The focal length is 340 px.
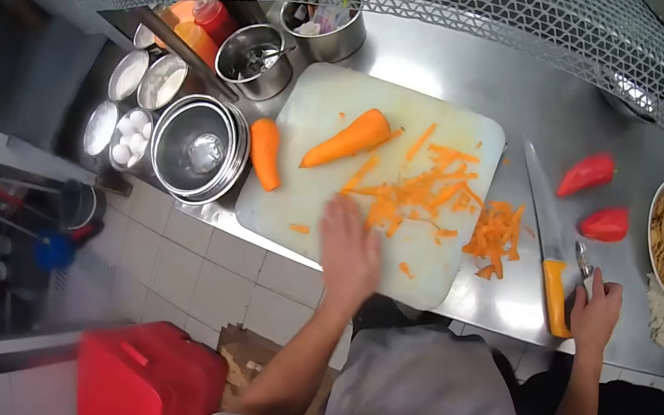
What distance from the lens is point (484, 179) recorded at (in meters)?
0.507

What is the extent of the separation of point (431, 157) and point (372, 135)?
104mm

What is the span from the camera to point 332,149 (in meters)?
0.529

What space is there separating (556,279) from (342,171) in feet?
1.333

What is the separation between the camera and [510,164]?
528 millimetres

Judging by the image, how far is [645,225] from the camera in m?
0.433

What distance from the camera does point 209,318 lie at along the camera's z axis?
149.9cm

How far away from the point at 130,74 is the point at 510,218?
3.314 ft

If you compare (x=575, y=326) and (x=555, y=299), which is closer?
(x=575, y=326)

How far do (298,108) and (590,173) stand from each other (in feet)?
1.766

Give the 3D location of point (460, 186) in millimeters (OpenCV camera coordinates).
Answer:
(204, -35, 509)

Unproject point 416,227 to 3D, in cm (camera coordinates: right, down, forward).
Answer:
(13.1, 3.1, 51.1)

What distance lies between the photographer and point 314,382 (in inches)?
16.47

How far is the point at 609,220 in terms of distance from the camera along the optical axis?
42.3cm

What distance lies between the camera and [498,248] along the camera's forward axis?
500mm

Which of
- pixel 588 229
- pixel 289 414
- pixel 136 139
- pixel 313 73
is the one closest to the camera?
pixel 289 414

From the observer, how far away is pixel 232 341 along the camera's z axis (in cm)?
144.7

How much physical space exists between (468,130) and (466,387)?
411 mm

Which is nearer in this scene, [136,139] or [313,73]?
[313,73]

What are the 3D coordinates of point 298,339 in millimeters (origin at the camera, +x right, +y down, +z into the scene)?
(-50, 182, 438)

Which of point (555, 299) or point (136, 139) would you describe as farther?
point (136, 139)

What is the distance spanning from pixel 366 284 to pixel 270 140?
0.280 metres

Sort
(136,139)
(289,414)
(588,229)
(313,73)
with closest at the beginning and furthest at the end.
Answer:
(289,414)
(588,229)
(313,73)
(136,139)
